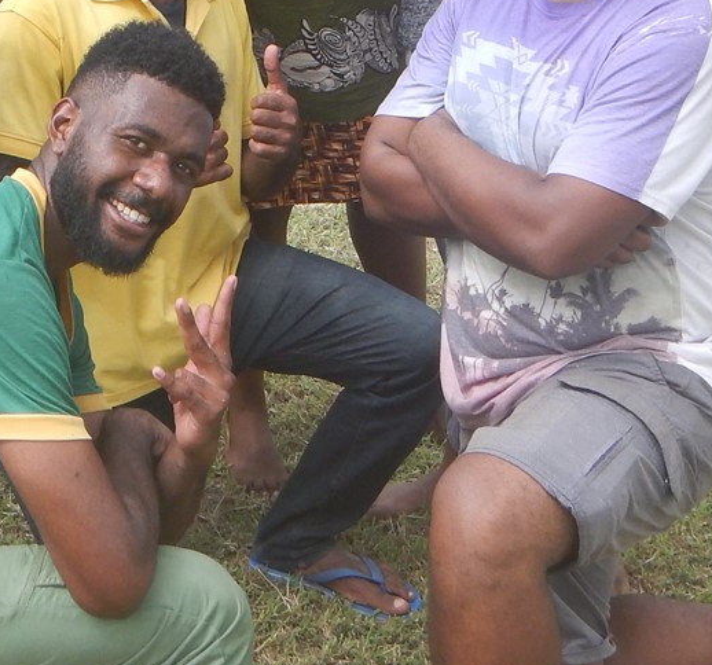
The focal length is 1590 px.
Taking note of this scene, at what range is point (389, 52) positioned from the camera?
11.8 ft

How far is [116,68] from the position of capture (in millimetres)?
2368

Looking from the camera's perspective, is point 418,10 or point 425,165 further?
point 418,10

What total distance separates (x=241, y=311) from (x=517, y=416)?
79 centimetres

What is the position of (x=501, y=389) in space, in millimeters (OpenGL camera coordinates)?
(254, -98, -2888)

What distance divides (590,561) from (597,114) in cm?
76

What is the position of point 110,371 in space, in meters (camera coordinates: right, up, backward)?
(-0.47, -0.08, -3.06)

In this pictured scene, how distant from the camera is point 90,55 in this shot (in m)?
2.48

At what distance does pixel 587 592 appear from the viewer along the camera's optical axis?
9.82 ft

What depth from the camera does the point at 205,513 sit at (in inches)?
152

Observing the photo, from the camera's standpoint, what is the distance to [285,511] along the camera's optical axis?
352cm

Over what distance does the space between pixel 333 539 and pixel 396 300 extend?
57cm

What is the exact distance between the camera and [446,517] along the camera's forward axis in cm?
252

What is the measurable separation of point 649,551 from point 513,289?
3.72 ft

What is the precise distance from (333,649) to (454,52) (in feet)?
4.14

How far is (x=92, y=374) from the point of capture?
2.65 meters

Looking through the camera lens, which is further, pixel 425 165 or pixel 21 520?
pixel 21 520

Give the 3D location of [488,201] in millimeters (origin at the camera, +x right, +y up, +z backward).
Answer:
(221, 221, -2692)

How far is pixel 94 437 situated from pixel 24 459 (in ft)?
1.15

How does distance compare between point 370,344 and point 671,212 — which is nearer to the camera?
point 671,212

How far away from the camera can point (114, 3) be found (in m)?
3.06
